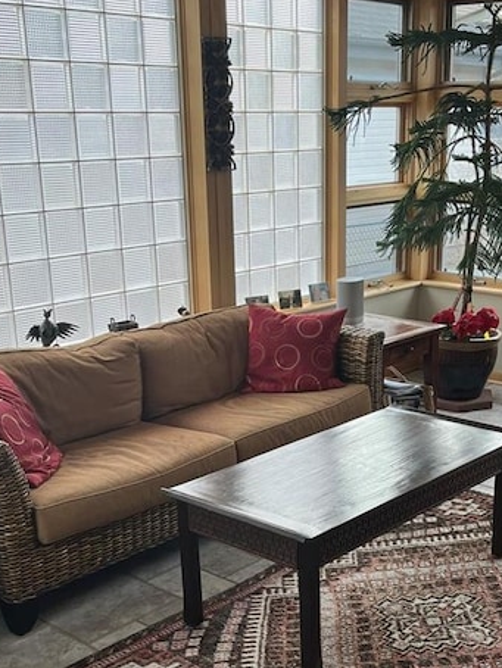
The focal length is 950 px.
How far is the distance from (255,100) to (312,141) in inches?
21.0

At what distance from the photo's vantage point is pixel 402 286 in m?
6.25

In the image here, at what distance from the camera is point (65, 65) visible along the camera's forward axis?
4.35 m

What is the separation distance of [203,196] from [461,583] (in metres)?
2.41

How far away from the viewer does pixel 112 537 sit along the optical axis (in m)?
3.32

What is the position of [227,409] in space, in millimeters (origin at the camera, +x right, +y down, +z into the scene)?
(-101, 331, 4133)

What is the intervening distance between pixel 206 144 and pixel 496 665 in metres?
2.95

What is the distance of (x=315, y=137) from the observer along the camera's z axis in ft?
18.4

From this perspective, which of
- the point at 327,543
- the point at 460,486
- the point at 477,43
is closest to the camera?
the point at 327,543

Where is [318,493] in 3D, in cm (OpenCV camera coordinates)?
(22, 51, 300)

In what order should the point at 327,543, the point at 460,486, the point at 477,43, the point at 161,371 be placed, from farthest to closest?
the point at 477,43 → the point at 161,371 → the point at 460,486 → the point at 327,543

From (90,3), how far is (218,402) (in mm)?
1837

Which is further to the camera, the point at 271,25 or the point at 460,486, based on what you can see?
the point at 271,25

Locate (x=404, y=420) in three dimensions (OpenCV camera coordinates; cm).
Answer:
(61, 34, 376)

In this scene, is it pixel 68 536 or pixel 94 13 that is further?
pixel 94 13

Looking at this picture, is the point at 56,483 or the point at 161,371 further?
the point at 161,371

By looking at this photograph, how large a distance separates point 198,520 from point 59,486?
0.53 meters

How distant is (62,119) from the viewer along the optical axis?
4.37m

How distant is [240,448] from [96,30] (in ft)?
6.65

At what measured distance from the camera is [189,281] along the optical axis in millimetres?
4976

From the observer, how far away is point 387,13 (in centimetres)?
601

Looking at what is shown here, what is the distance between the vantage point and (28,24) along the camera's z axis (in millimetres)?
4209

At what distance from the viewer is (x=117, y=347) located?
401cm
